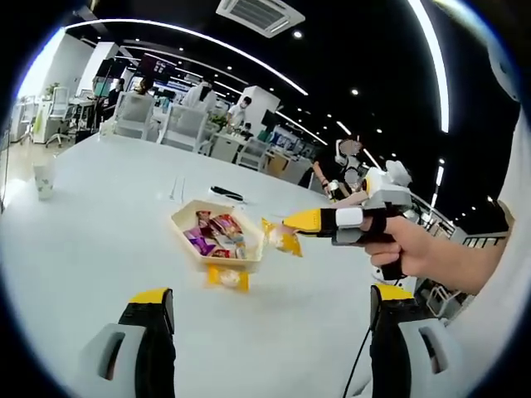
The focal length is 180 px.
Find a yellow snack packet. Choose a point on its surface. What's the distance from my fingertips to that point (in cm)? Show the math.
Where the fingertips would meet: pixel (265, 274), depth: about 12.4 cm
Yellow snack packet: pixel (280, 235), depth: about 21.4 cm
Forward = object depth - fingertip depth = 21.4 - 12.4 = 9.0 cm
Right of the fingertips: about 1.7 cm
Down from the fingertips: about -1.5 cm
Total distance = sqrt(forward^2 + right^2 + down^2) = sqrt(9.0^2 + 1.7^2 + (-1.5)^2) = 9.3 cm
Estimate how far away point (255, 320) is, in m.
0.233
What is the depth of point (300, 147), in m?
5.295
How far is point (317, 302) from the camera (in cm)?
32.8
